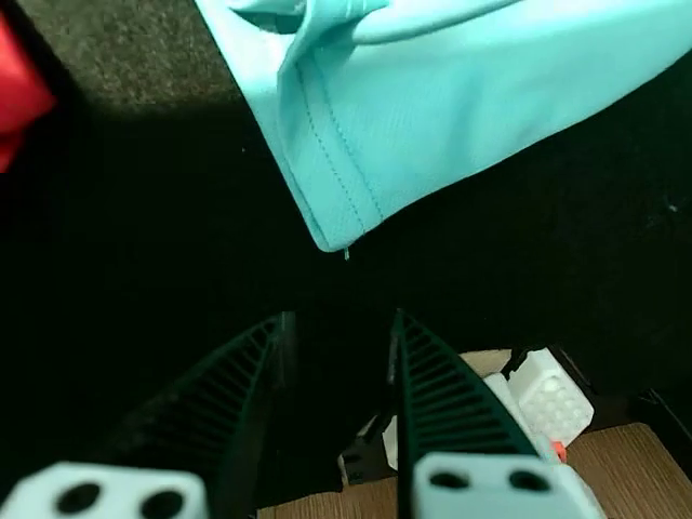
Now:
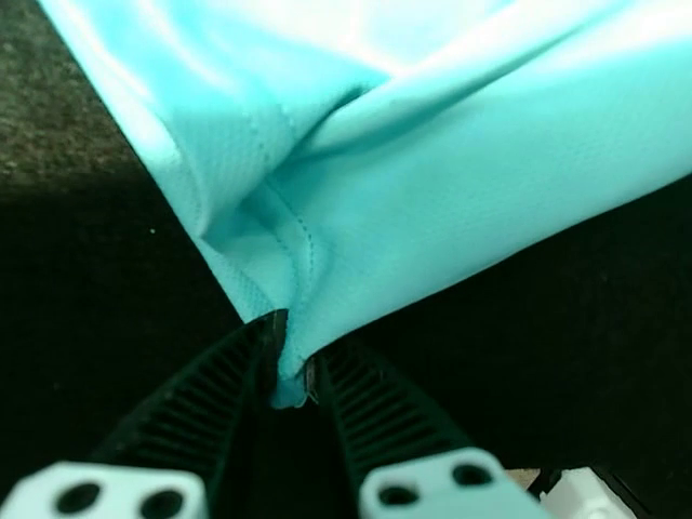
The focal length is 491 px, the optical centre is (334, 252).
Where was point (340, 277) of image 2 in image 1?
[373, 186]
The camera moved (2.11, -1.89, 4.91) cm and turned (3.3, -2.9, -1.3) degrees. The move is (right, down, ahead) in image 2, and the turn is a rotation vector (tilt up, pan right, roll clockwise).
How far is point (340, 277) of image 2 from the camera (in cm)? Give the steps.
Match in image 1: (373, 186)
Lens distortion: small
With the camera's turn undone = (373, 186) rotated by (-3.3, 2.9, 1.3) degrees = (399, 216)
Shift in y = 216 − 277 = -61 px
Pixels from centre = 216 − 252 = -36 px
Depth = (focal length × move down − pixels from centre × move ahead) ÷ shift = (491 × (-1.89) − (-36) × 4.91) ÷ (-61) = (-927.99 − (-176.76)) ÷ (-61) = -751.23 ÷ (-61) = 12.3 cm
